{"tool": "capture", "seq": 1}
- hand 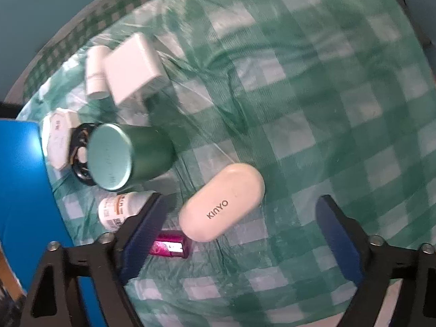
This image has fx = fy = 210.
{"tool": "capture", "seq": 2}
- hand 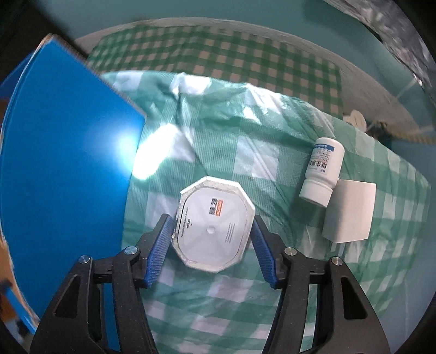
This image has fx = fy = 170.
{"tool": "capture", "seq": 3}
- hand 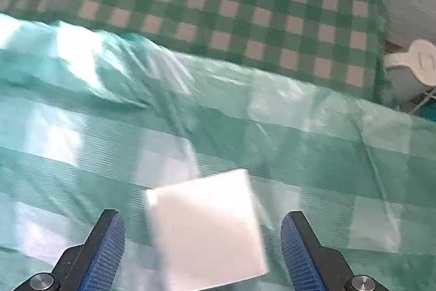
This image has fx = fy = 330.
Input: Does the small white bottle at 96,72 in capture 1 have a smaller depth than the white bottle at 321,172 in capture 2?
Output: No
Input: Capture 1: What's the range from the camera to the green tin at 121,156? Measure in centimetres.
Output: 11
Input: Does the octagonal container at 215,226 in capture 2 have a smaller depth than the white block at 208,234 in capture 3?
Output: Yes
